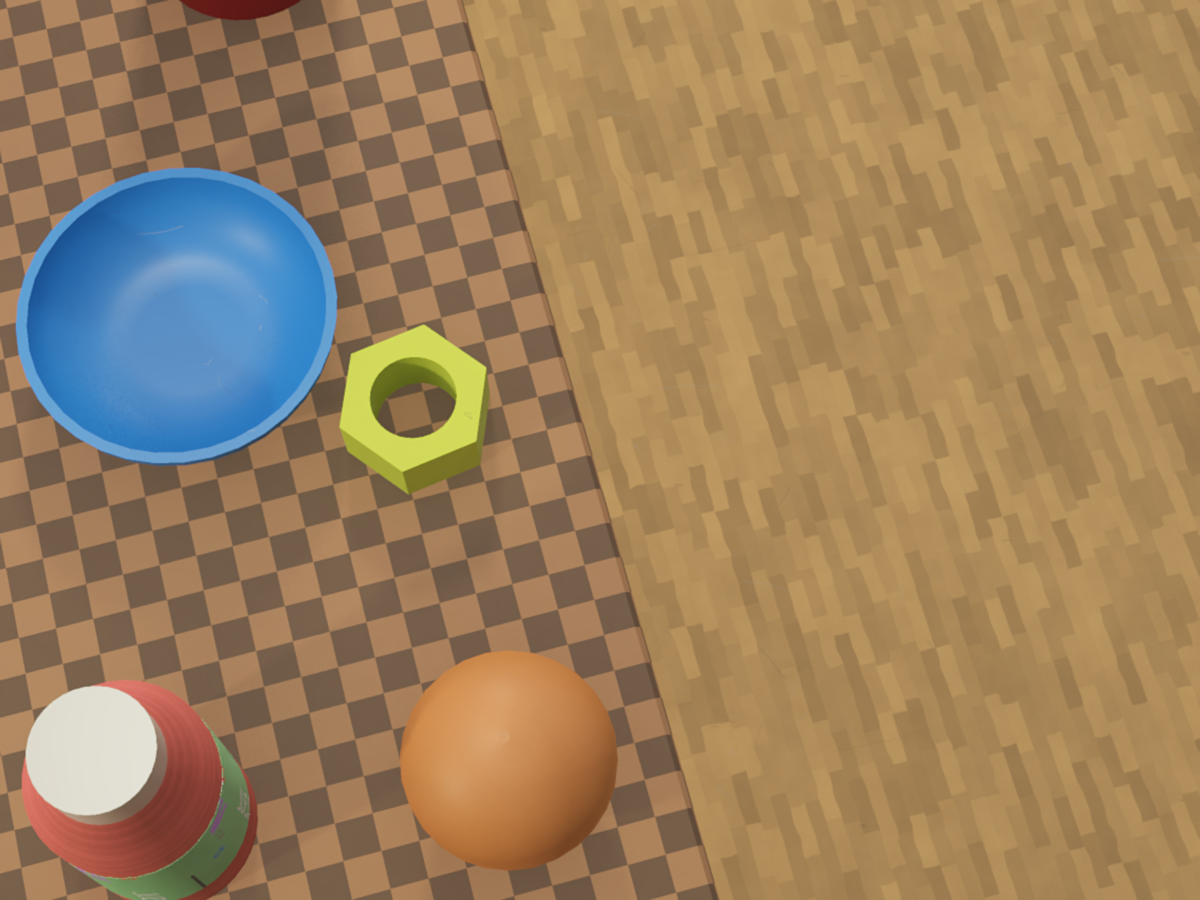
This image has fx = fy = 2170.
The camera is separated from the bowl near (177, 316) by 25.0 inches.
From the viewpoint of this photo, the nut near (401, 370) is 24.4 inches away.
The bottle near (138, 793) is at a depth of 19.6 inches.
